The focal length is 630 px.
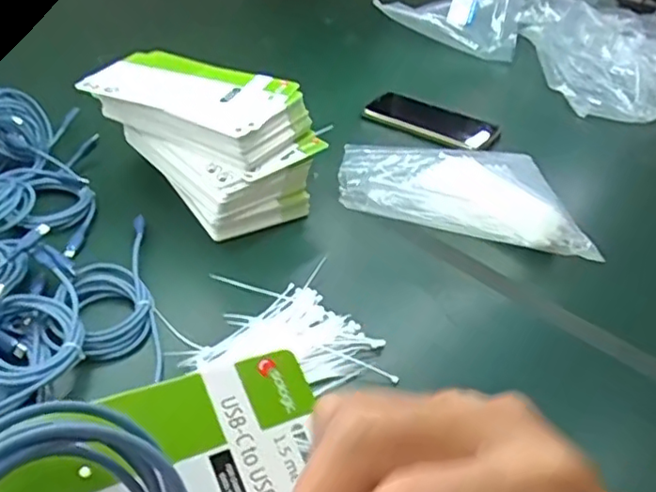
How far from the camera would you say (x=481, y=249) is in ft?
1.92

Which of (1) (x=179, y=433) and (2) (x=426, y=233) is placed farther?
(2) (x=426, y=233)

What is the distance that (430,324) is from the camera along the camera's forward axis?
1.681ft

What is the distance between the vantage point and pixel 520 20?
1007 millimetres

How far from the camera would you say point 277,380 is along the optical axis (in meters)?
0.27

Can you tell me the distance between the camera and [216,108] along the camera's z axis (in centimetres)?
54.4

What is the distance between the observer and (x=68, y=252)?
1.772ft

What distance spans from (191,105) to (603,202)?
1.422ft

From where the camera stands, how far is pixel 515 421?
7.40 inches

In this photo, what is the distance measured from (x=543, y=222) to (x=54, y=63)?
183.7 cm

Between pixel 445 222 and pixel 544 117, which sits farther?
pixel 544 117

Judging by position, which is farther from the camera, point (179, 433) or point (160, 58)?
point (160, 58)

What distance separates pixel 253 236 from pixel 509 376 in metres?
0.27

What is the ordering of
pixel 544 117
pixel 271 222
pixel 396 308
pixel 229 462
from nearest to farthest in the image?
pixel 229 462 → pixel 396 308 → pixel 271 222 → pixel 544 117

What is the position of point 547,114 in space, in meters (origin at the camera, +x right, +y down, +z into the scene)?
(0.314, -0.189, 0.897)

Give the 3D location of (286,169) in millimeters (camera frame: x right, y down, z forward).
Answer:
(-38, -69, 567)

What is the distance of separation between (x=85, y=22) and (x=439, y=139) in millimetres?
1568

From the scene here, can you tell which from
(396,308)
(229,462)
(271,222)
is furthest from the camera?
(271,222)

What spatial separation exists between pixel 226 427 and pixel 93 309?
0.29 metres

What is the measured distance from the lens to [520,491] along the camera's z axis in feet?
0.53

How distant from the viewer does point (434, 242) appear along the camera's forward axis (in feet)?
1.93

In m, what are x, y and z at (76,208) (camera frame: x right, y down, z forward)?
(-0.231, -0.034, 0.576)

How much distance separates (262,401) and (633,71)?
851mm
